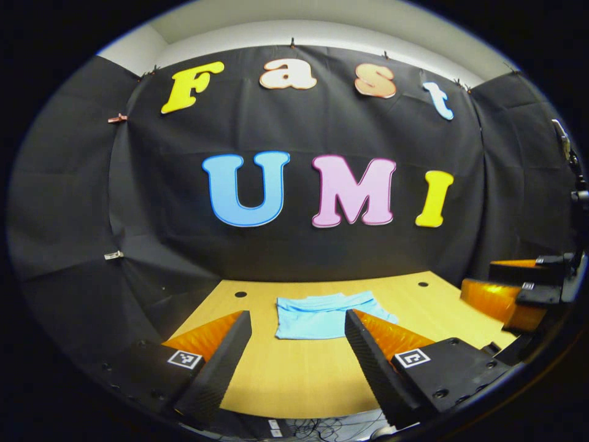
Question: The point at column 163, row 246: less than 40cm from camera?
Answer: no

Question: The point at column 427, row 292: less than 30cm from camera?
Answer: no

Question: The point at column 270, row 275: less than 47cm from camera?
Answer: no

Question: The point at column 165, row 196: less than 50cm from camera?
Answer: no

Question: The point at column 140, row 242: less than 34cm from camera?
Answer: no

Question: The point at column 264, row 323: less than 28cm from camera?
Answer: no

